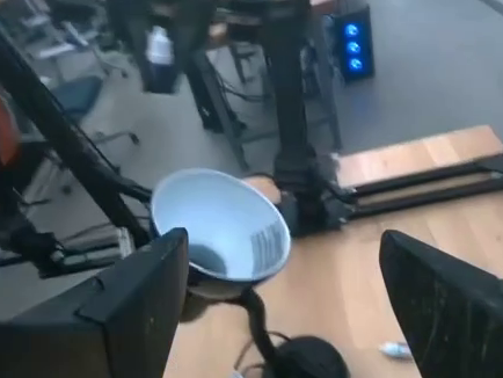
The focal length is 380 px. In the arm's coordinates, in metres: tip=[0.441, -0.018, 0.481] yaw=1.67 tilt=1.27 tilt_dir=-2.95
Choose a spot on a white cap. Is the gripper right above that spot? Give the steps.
White cap: pixel (159, 52)
Where the gripper would land: below the image
Error right in the image ~ -0.085 m
Error up in the image ~ 0.228 m
Image right, in the arm's axes = (cos(yaw), sin(yaw)) = (cos(1.67), sin(1.67)) = (-0.099, 0.995)
Image up, in the arm's axes = (-sin(yaw), cos(yaw)) = (-0.995, -0.099)
Move = error right * image right + error up * image up = -0.085 * (-0.099, 0.995) + 0.228 * (-0.995, -0.099) = (-0.218, -0.107) m
New position = tip + move = (0.441, -0.018) + (-0.218, -0.107) = (0.223, -0.125) m
Distance to move = sqrt((-0.218)**2 + (-0.107)**2) = 0.243 m
Lined up (within 0.02 m)? 0.243 >= 0.02, so no
